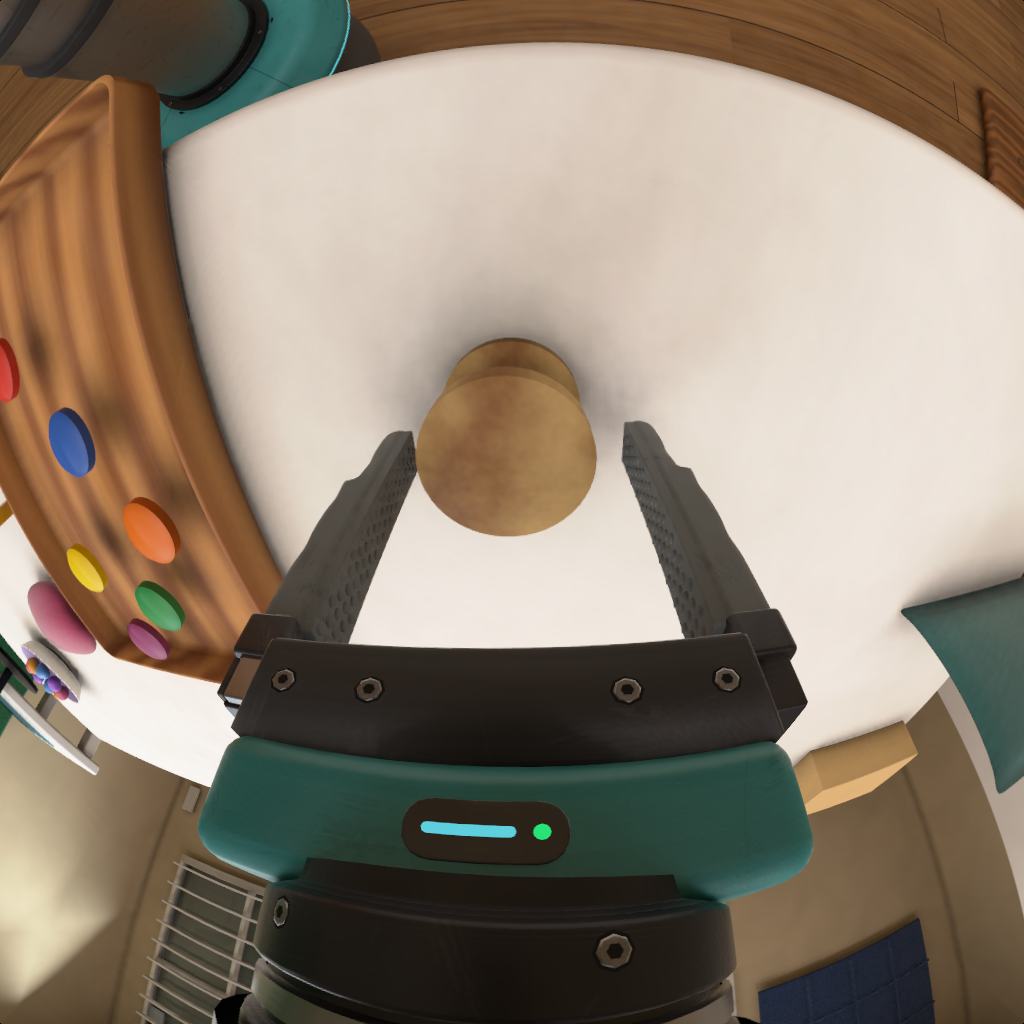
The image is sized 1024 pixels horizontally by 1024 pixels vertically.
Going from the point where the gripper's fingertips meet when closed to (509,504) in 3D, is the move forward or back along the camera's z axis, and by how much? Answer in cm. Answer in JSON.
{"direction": "back", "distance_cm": 2.7}

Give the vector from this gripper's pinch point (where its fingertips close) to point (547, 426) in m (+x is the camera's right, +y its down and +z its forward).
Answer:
(0.008, 0.002, -0.043)

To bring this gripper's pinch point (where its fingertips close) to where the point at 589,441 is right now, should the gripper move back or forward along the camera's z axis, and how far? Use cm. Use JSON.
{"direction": "back", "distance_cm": 3.9}

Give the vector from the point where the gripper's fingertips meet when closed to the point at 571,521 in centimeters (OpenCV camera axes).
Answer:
(2.7, 3.1, 4.5)

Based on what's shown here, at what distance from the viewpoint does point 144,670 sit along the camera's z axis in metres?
0.350

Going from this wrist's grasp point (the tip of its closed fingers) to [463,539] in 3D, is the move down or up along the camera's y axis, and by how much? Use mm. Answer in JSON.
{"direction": "down", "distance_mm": 40}

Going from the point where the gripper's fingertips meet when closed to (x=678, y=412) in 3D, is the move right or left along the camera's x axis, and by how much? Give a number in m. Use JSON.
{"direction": "right", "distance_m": 0.070}

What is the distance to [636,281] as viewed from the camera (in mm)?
147

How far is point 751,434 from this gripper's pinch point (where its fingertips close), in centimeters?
11.1

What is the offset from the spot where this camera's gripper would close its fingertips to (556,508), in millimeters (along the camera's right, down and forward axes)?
(12, 25, -26)

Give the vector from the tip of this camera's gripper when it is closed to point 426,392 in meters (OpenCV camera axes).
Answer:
(-0.038, -0.024, 0.010)

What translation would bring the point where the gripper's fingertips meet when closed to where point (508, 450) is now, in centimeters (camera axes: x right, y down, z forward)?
(-0.3, 0.8, -3.8)

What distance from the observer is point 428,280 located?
0.150 meters

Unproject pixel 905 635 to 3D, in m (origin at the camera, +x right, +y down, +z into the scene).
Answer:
(0.360, 0.113, 0.272)

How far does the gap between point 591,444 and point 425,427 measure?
50 millimetres

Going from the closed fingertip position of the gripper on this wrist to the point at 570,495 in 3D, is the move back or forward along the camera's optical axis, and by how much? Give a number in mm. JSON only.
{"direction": "back", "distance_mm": 29}

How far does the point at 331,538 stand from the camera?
106 mm

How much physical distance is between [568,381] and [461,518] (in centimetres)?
6.8

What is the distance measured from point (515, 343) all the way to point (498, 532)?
0.071 meters

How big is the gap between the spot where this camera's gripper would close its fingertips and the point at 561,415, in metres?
0.046
